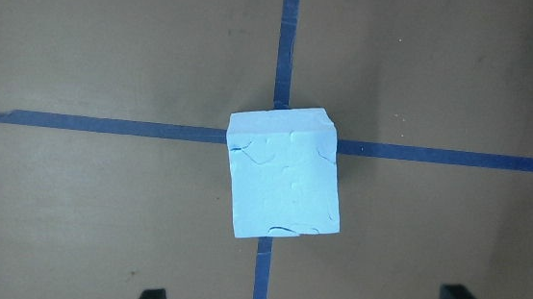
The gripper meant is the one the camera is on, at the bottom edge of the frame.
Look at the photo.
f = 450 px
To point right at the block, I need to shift 0.2 inches left and 1.6 inches up.
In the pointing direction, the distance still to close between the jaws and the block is 3.3 inches.
